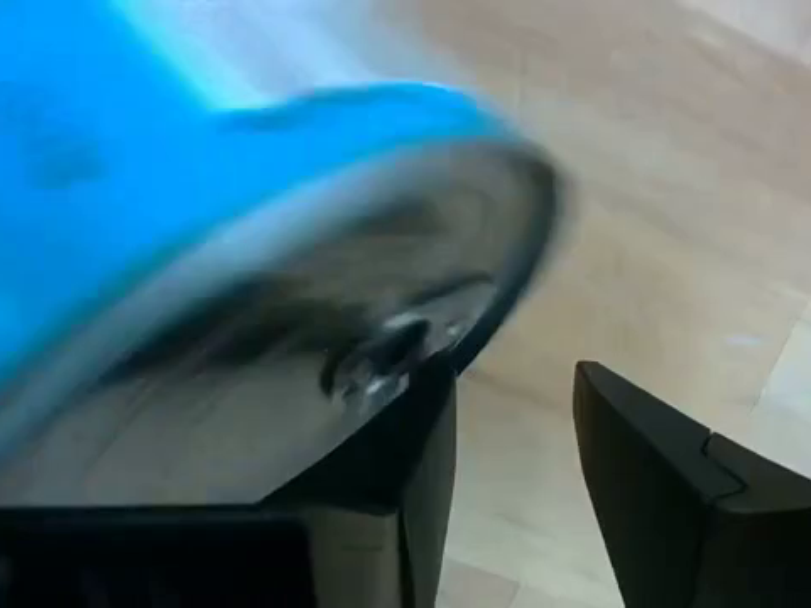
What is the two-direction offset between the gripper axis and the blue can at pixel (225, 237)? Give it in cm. 5.9 to the left, 2.9 up
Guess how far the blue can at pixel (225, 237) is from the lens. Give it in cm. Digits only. 10.8
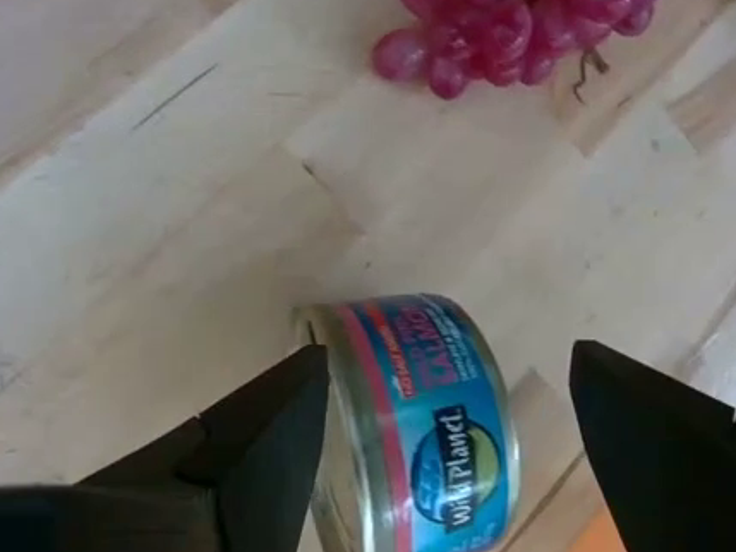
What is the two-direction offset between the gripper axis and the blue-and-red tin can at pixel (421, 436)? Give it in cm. 0.8 to the left, 2.5 down
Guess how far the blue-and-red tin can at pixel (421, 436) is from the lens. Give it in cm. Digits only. 13.0
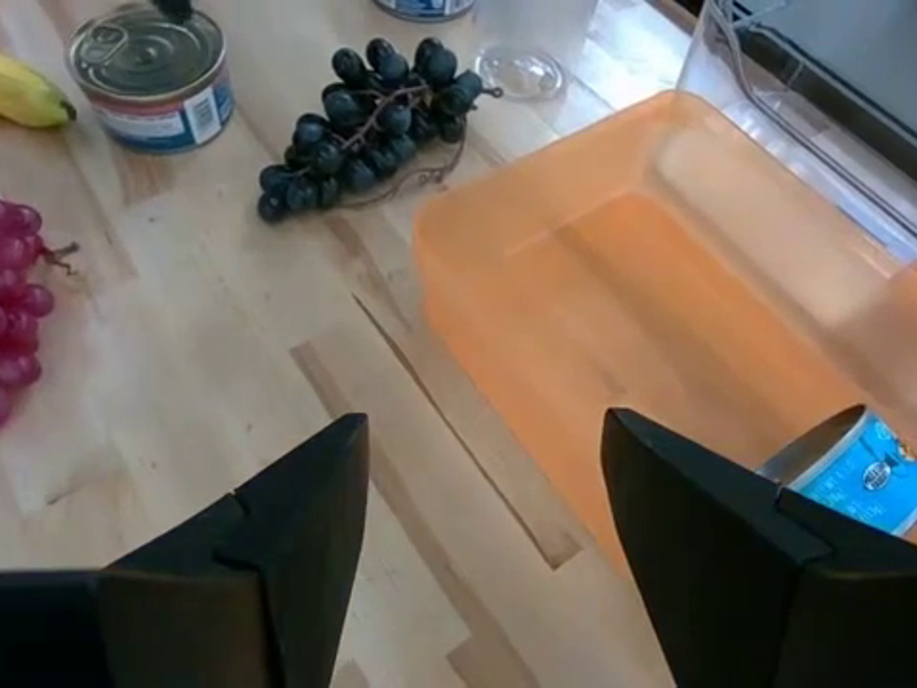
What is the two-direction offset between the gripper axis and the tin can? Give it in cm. 17.2 to the left, 6.9 up
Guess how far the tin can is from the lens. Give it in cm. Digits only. 34.1
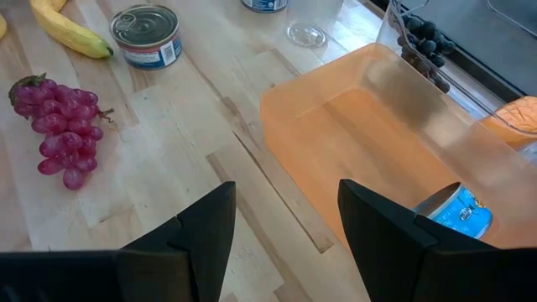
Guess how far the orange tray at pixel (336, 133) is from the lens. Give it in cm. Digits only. 34.1
